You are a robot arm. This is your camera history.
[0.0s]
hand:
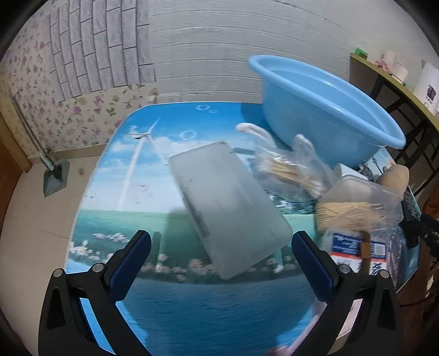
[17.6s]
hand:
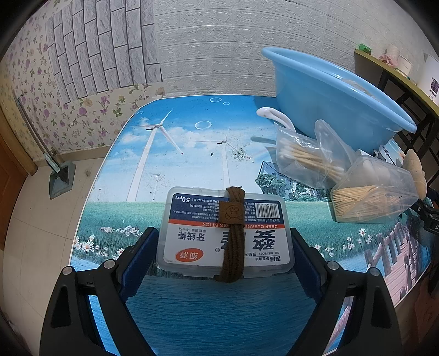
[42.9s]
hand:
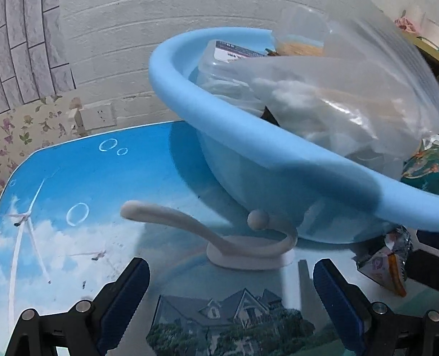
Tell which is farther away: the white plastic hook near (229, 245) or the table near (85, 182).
The table, by depth.
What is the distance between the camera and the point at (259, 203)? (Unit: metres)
I'd say 0.110 metres.
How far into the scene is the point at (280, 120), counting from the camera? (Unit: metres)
It's about 0.073 metres away.
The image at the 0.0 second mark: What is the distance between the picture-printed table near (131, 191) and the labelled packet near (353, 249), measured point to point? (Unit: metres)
Roughly 0.213 metres in a straight line.
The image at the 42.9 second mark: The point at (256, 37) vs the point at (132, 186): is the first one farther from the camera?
Yep.
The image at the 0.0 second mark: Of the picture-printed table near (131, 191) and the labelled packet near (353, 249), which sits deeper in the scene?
The picture-printed table is the farther one.
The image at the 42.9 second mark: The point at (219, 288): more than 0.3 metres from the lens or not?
Nope.
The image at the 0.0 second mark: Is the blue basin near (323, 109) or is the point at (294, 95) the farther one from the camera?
The point at (294, 95) sits farther back.
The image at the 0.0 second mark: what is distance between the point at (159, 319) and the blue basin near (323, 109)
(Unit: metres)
Estimated: 0.209 metres.
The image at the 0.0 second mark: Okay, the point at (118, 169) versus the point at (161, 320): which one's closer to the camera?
Looks like the point at (161, 320).
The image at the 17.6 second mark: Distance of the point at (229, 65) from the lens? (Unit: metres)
Maybe 0.571 metres.
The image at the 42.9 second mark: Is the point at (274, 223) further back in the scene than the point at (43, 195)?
Nope.
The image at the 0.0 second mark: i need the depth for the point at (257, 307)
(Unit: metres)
That's 0.100 metres.
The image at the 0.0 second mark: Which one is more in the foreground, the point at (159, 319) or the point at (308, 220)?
Going with the point at (159, 319).
